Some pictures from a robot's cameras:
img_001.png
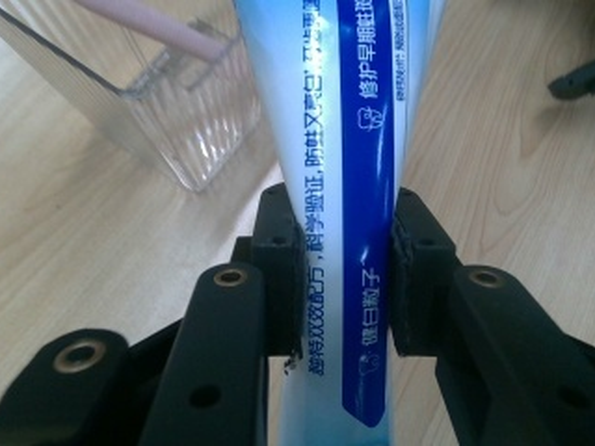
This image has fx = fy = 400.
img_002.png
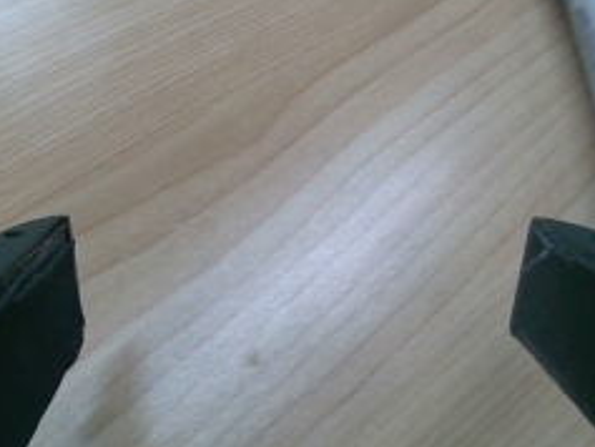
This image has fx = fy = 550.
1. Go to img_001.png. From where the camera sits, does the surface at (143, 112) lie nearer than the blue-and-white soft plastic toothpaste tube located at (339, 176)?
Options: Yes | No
No
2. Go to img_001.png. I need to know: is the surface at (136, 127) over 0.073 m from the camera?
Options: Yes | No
Yes
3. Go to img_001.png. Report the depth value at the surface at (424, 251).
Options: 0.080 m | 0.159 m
0.080 m
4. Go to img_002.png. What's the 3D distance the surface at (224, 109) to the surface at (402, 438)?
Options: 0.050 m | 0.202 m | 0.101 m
0.101 m
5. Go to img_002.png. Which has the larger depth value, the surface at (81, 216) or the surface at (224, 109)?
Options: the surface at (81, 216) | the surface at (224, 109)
the surface at (224, 109)
